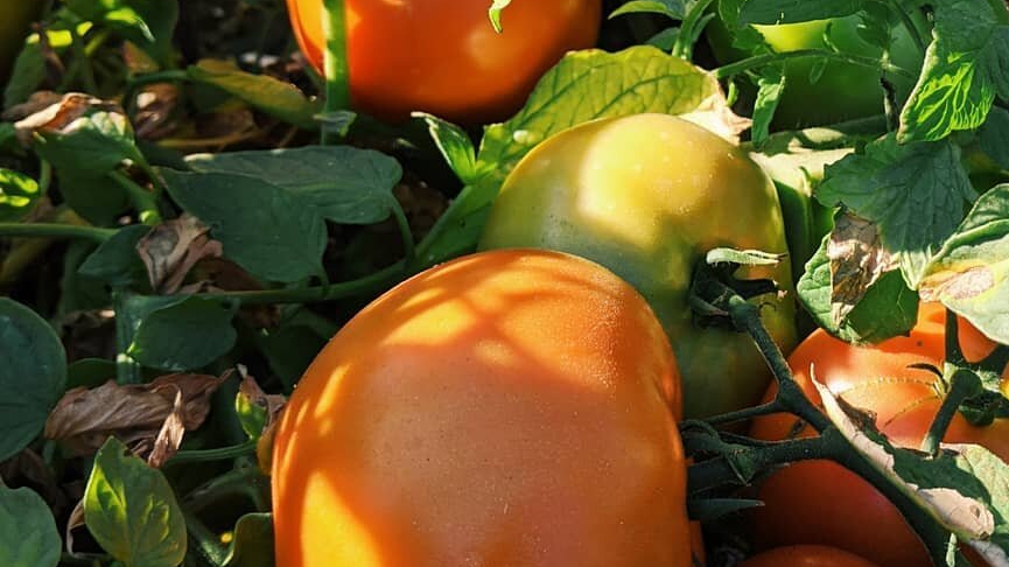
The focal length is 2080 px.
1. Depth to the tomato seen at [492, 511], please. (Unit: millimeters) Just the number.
355
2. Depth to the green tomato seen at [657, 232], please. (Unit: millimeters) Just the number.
423
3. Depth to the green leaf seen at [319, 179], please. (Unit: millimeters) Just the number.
453
